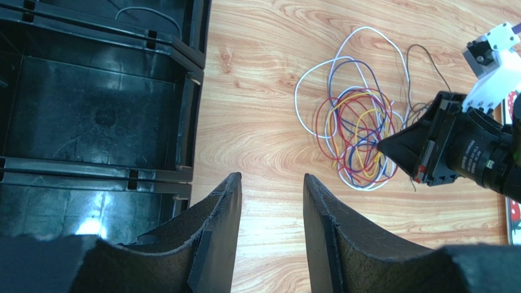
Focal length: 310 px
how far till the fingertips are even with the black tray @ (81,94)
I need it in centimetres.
15.3

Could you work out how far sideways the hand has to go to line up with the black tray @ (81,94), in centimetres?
left by 19.5

